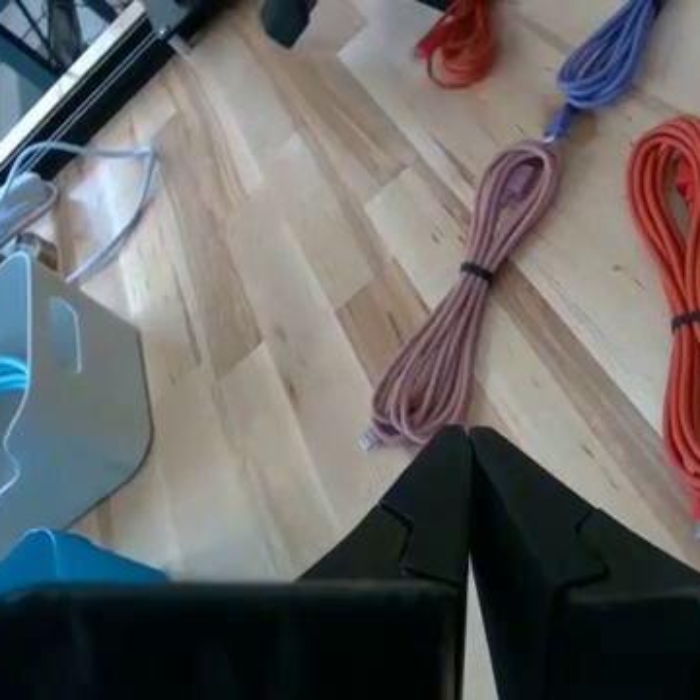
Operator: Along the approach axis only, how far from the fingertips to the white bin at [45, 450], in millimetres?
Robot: 187 mm
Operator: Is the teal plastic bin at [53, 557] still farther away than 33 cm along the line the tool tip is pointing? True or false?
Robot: false
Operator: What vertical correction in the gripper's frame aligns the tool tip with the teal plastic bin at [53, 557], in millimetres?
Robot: 131 mm down
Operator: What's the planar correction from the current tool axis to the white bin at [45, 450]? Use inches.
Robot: 7.9 in to the left and 3.9 in down
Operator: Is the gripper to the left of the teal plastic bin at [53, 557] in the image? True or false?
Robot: false
